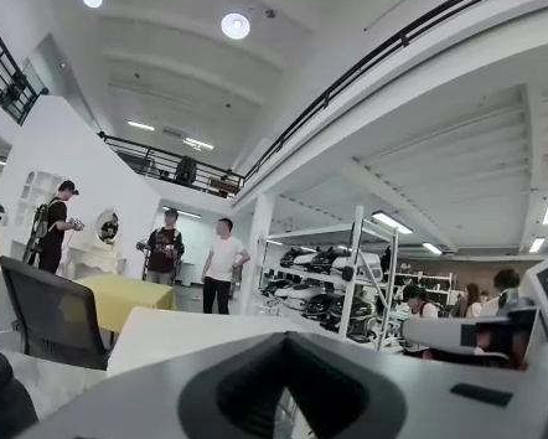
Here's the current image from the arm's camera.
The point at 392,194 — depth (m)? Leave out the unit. 2.82
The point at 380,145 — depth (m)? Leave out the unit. 1.85
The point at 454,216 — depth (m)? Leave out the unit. 2.99
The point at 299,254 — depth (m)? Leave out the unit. 2.20
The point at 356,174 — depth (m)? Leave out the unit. 2.43
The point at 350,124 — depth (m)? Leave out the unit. 1.58
